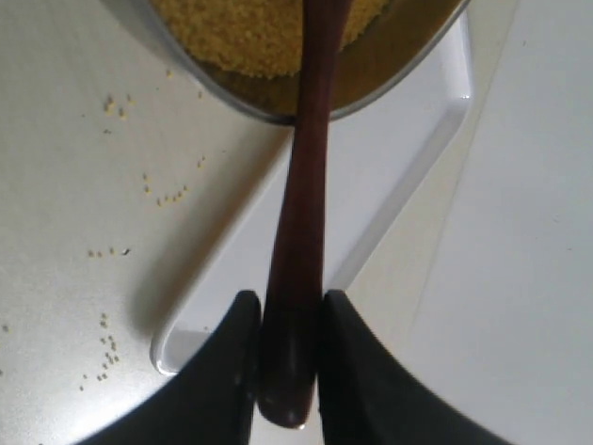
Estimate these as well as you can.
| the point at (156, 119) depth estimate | 6.3 inches |
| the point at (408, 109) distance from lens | 12.2 inches |
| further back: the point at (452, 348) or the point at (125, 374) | the point at (452, 348) |
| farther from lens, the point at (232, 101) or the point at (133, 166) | the point at (133, 166) |
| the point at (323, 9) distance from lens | 4.3 inches |
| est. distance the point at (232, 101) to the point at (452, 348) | 26.1 inches |
